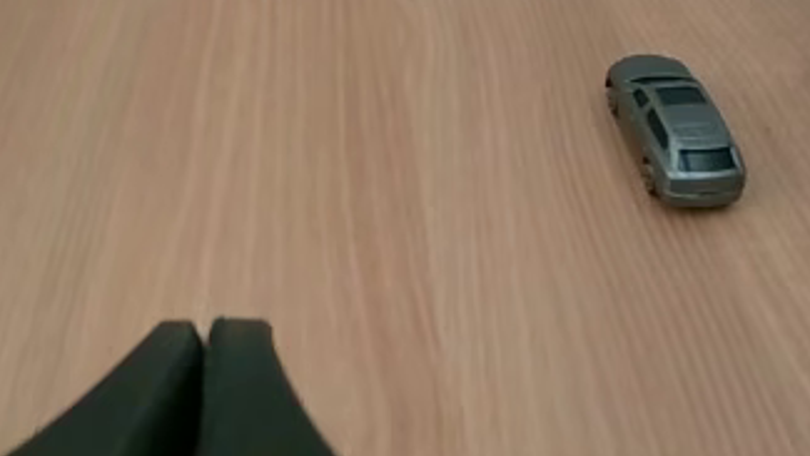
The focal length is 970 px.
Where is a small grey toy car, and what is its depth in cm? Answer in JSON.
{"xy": [691, 163], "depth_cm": 28.2}
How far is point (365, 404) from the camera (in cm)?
25.0
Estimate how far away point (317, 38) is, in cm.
39.1
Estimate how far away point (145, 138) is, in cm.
34.9
